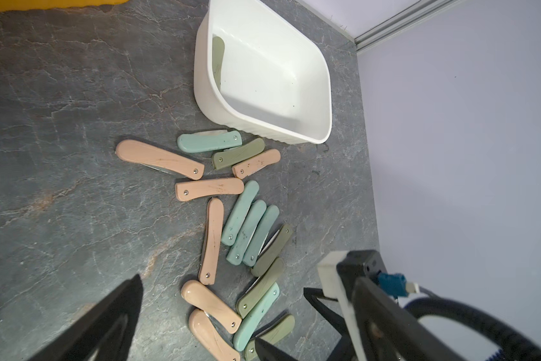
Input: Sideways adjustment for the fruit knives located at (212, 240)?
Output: Approximately 1.4 in left.
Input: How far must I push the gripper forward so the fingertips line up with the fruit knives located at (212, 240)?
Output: 5.7 in.
